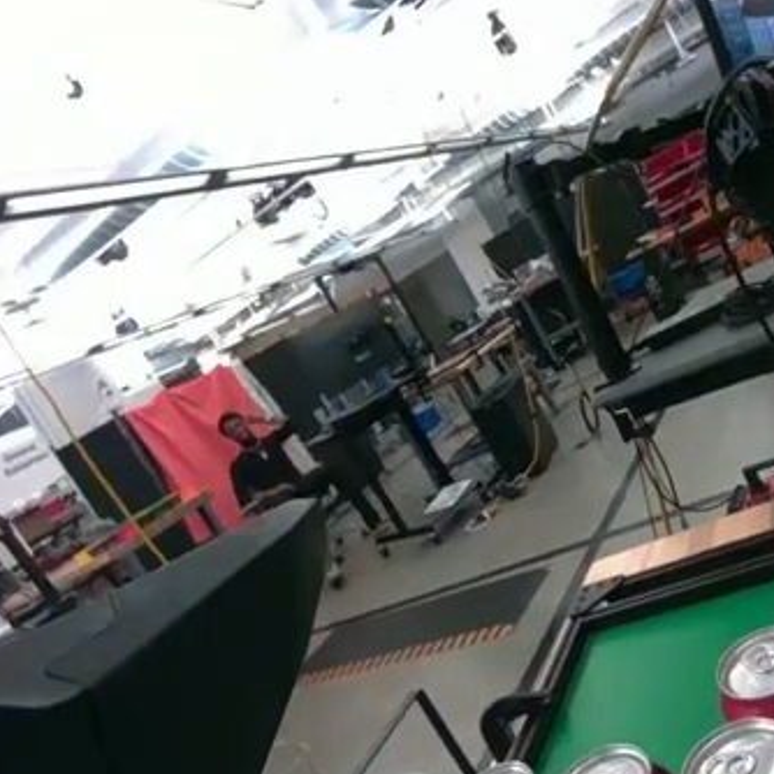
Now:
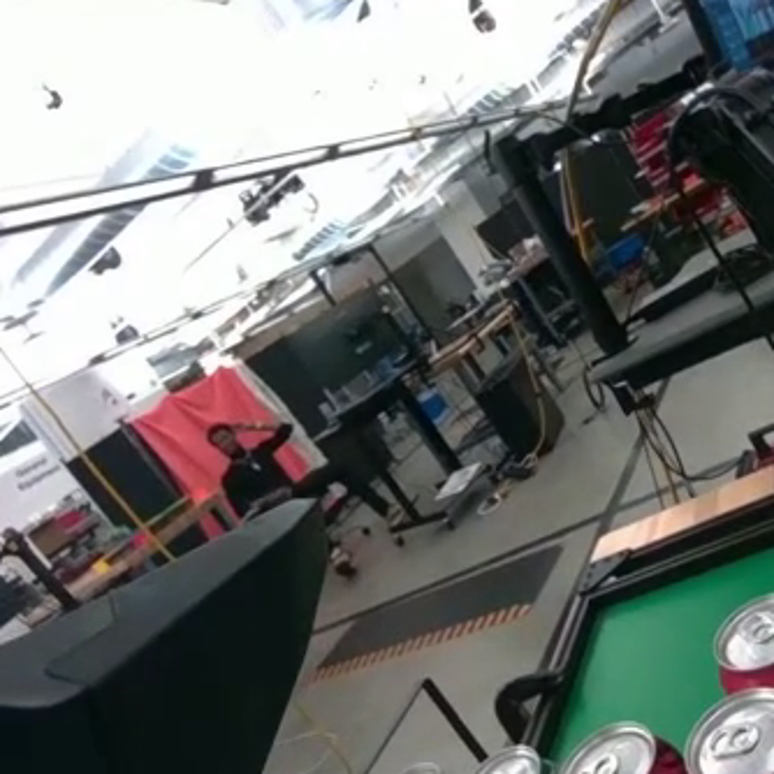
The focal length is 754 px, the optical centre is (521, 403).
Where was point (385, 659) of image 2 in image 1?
[362, 671]
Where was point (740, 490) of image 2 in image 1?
[736, 524]
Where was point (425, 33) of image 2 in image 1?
[446, 51]
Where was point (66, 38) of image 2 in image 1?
[92, 30]
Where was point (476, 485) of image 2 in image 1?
[465, 501]
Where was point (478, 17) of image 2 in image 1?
[500, 39]
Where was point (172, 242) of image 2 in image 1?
[180, 238]
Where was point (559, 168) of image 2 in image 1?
[574, 190]
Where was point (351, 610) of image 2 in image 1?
[331, 619]
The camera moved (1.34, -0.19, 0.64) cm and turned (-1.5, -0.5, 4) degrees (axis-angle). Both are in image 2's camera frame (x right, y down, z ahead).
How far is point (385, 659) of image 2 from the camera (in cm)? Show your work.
Match in image 1: (362, 671)
Lens distortion: small
Corrected for the turn = (362, 671) rotated by (1.5, 0.5, -4) degrees = (388, 659)
Disparity in x = 388 - 385 = 3 px, too small to triangulate
Estimated depth: about 337.8 cm
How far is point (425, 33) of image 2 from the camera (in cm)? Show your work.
Match in image 1: (446, 51)
Lens distortion: small
Corrected for the turn = (446, 51) rotated by (1.5, 0.5, -4) degrees = (426, 33)
Disparity in x = 426 - 425 = 1 px, too small to triangulate
Estimated depth: about 485.2 cm
